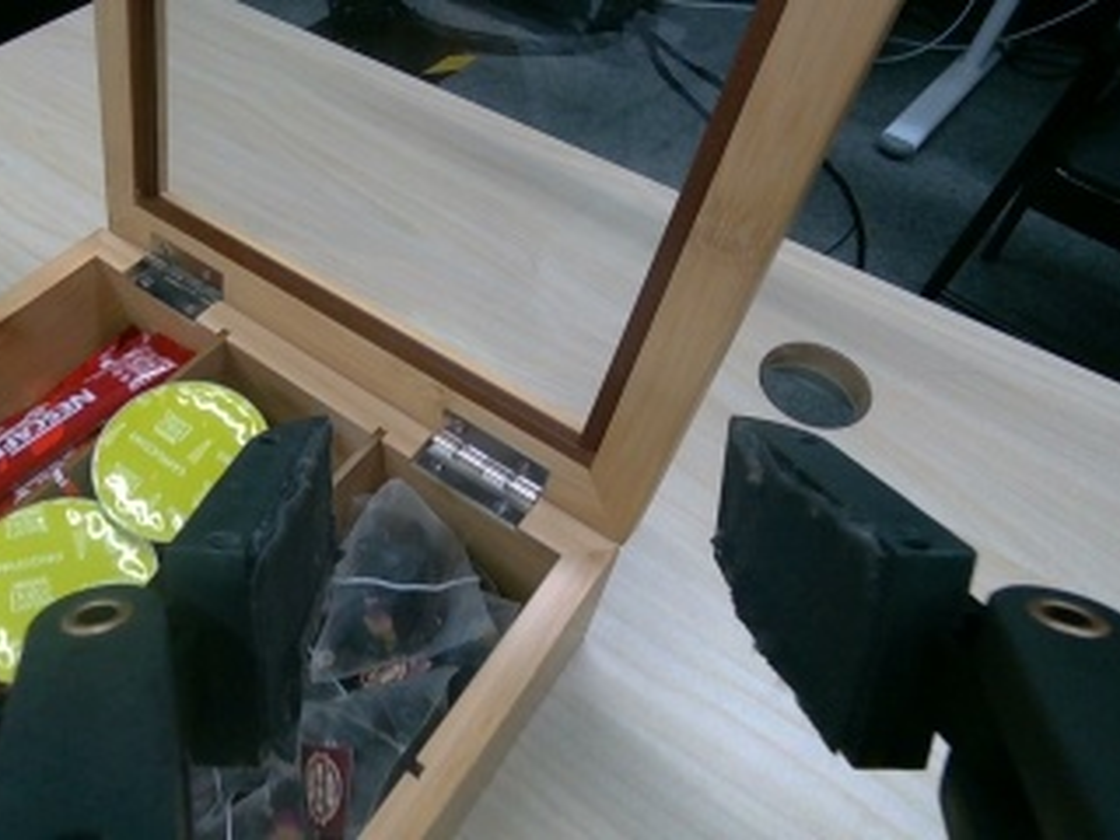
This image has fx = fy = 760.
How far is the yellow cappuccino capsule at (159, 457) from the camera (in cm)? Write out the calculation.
True size: about 5.2 cm
Opposite edges: (110, 517), (220, 385)
Apparent size = sqrt((220 - 110)^2 + (517 - 385)^2) = 172 px
Distance = focal length * true size / apparent size = 760 * 5.2 / 172 = 23.0 cm
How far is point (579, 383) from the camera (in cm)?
21.5
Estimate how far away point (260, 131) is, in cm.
24.7
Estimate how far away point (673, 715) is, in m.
0.261
